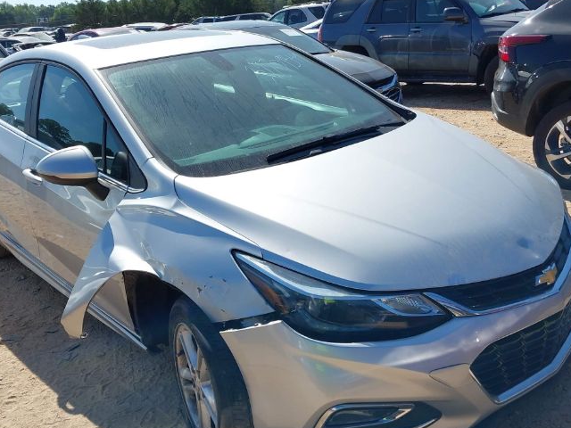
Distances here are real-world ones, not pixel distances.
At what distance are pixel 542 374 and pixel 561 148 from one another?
11.3 feet

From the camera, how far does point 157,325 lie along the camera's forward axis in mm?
3082

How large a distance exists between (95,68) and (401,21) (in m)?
8.56

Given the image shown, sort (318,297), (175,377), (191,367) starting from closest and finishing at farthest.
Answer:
(318,297) → (191,367) → (175,377)

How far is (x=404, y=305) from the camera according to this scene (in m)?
2.24

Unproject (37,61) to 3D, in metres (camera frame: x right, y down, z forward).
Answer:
(-1.47, -0.90, 4.04)

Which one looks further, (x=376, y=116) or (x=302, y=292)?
(x=376, y=116)

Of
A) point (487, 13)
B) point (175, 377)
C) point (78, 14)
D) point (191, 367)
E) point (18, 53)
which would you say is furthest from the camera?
point (78, 14)

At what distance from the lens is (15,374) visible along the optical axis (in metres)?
3.73

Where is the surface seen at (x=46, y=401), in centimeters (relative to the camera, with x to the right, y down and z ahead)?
(-121, 96, 342)

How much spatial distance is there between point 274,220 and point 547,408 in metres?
1.45

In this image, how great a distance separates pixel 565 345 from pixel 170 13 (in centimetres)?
5022

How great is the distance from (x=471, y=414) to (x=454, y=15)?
8.91 metres

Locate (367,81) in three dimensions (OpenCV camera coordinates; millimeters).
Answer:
(945, -1531, 7858)

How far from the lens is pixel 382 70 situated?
828cm

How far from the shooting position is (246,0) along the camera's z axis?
156ft

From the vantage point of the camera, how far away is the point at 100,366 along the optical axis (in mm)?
3691

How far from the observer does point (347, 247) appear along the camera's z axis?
92.4 inches

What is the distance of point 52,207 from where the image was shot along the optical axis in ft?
11.8

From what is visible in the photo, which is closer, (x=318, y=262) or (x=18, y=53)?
(x=318, y=262)

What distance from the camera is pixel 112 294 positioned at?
3.21 metres

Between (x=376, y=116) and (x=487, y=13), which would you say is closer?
(x=376, y=116)

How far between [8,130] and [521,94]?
3983 millimetres
